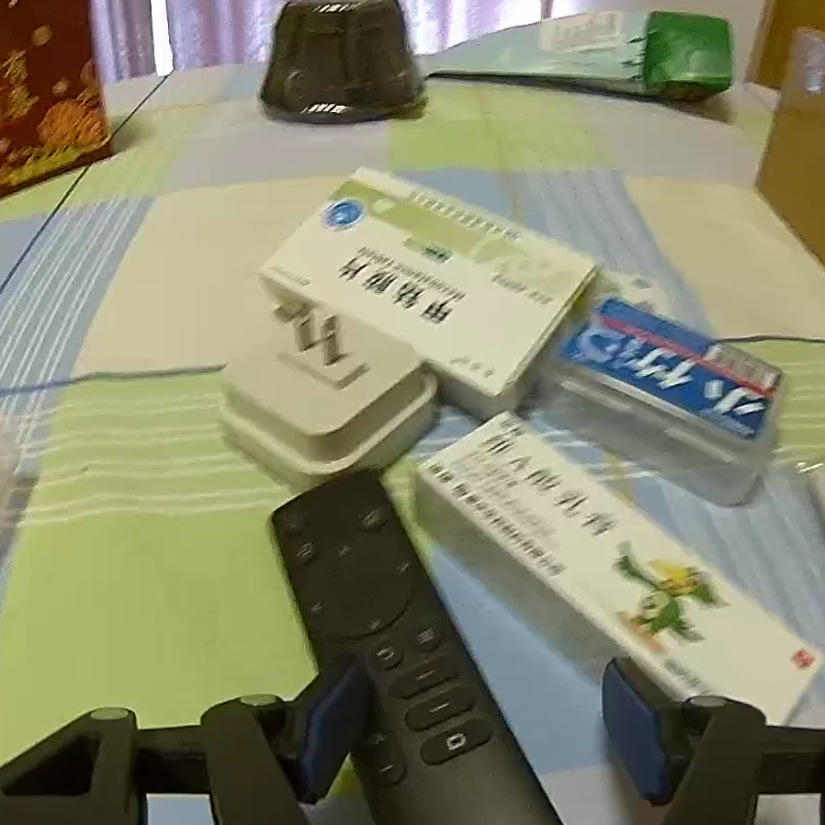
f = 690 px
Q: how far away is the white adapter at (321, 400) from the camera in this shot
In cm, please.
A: Roughly 21.2 centimetres from the viewpoint.
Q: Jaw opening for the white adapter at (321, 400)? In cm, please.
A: 6.2 centimetres
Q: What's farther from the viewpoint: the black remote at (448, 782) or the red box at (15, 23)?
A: The red box, it's more distant.
